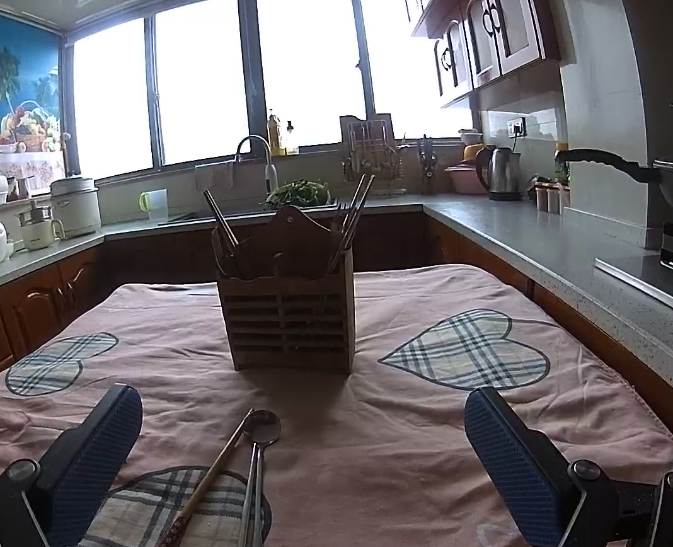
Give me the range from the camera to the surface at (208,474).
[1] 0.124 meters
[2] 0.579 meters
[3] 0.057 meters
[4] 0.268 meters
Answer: [4]
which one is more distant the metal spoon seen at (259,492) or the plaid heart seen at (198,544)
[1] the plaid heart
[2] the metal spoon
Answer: [2]
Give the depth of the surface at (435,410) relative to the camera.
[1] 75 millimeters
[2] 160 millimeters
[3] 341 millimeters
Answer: [3]
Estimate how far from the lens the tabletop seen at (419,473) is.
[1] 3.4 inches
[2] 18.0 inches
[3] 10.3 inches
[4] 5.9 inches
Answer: [3]
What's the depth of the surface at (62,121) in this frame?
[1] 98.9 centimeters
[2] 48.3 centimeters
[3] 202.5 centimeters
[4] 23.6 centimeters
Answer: [3]
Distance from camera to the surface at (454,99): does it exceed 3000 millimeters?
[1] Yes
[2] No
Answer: [2]
